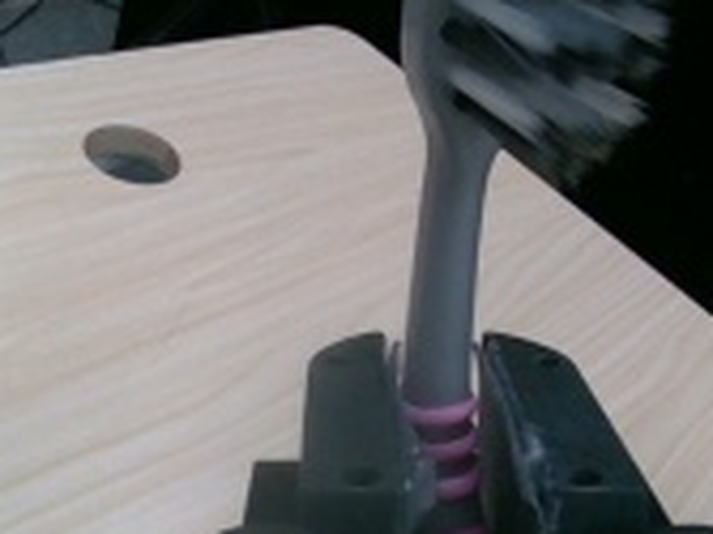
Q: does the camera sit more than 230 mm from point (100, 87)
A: Yes
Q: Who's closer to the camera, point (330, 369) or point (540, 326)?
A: Point (330, 369)
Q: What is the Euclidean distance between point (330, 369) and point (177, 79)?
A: 480 mm
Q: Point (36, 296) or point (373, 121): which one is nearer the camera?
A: Point (36, 296)
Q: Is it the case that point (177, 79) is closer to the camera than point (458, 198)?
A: No
